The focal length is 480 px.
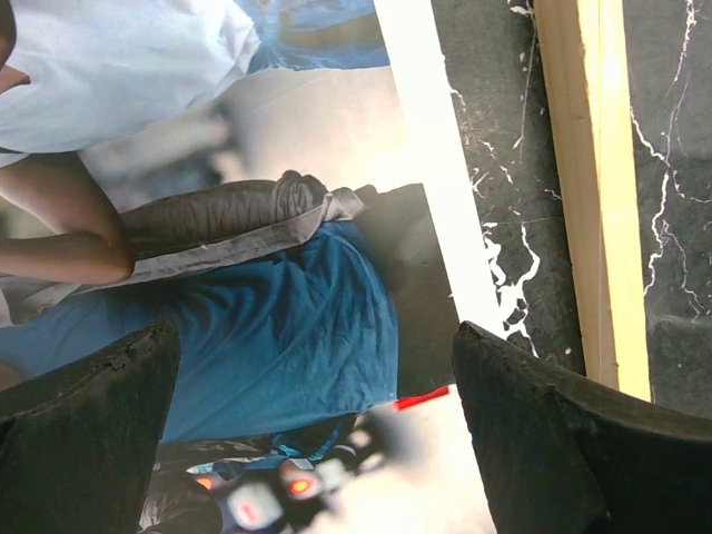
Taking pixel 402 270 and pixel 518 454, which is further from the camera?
pixel 402 270

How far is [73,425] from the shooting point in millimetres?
83

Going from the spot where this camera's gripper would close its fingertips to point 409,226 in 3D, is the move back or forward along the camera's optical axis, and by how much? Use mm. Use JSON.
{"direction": "forward", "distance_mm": 21}

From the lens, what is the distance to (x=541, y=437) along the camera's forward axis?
93 millimetres

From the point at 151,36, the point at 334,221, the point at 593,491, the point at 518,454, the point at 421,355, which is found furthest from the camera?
the point at 421,355

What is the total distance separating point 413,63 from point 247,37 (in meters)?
0.051

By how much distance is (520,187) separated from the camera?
18.3 cm

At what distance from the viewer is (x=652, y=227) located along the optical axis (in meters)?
0.208

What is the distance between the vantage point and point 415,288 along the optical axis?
0.180 metres

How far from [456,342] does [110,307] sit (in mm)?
110

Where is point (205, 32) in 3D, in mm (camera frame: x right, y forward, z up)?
(-42, 130, 65)

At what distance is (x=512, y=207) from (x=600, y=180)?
30 mm

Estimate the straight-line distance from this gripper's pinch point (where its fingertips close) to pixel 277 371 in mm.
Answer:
37

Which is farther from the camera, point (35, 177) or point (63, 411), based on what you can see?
point (35, 177)

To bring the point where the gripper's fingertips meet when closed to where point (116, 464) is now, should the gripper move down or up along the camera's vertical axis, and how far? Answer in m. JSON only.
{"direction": "down", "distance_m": 0.024}

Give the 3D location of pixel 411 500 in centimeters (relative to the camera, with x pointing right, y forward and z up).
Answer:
(2.5, 21.9, -10.6)

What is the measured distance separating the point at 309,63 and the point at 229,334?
0.301 ft

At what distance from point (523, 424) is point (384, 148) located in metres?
0.094

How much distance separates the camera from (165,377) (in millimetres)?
132

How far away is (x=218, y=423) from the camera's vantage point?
176 millimetres

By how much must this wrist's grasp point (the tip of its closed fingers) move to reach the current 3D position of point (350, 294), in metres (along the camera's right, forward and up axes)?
(0.011, 0.024, 0.009)

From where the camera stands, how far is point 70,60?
0.123 metres

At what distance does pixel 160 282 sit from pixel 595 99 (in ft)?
0.488

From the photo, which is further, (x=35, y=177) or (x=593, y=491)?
(x=35, y=177)

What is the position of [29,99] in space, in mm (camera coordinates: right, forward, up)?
(-88, 123, 45)

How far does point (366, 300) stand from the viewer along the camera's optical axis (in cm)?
17.6

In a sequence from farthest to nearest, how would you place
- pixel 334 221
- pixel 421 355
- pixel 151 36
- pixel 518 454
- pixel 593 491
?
pixel 421 355
pixel 334 221
pixel 151 36
pixel 518 454
pixel 593 491
